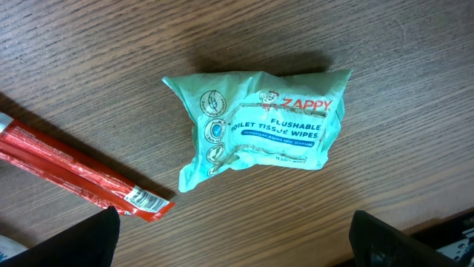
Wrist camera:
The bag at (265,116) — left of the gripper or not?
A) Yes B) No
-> B
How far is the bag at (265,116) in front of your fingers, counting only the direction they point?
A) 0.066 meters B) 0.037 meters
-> A
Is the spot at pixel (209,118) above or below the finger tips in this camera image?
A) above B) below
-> A
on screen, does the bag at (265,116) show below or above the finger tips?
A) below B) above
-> B
